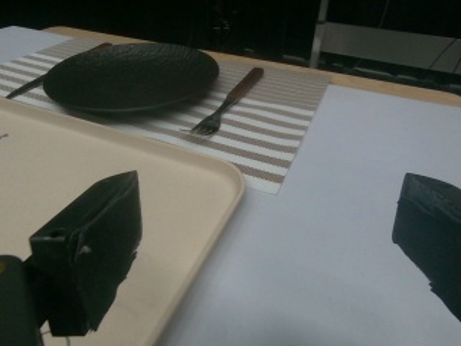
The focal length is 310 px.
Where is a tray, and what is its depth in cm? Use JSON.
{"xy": [20, 154], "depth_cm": 28.4}
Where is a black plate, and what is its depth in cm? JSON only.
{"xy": [124, 77], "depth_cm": 41.1}
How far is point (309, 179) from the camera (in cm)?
27.0
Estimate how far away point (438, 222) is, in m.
0.08
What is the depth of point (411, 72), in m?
1.93
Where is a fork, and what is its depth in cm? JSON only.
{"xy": [208, 126], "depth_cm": 32.9}
